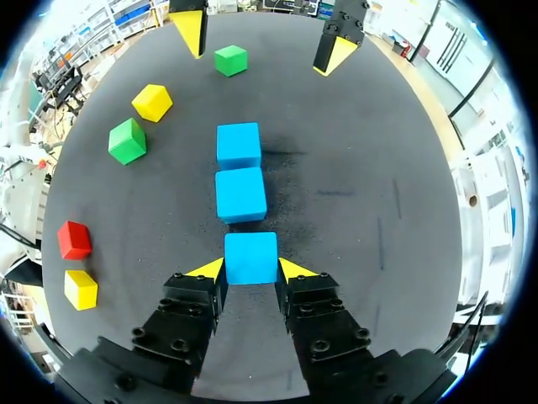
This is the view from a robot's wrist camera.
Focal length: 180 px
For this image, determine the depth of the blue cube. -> about 3.7 inches
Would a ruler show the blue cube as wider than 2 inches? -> no
